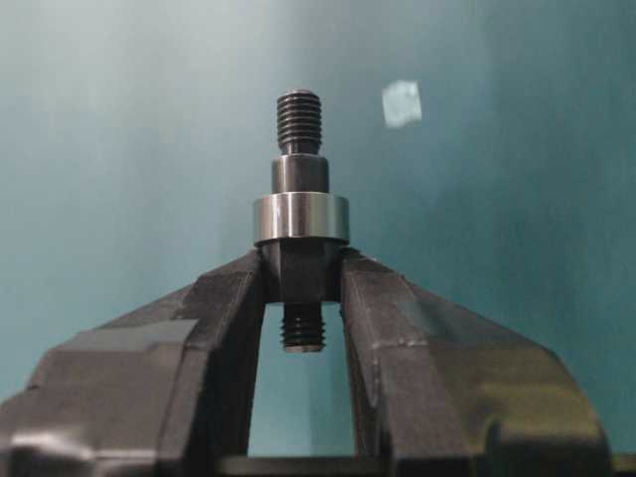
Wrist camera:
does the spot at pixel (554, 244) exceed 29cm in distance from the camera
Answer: No
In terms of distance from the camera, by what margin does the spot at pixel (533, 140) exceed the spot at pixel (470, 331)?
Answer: 9.7cm
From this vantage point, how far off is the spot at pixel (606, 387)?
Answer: 17.7cm
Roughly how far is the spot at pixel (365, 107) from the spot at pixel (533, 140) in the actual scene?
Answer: 5.2cm
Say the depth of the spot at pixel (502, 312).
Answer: 18.5cm
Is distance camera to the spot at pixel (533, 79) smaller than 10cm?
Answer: No
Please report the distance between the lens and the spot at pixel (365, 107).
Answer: 20.3cm
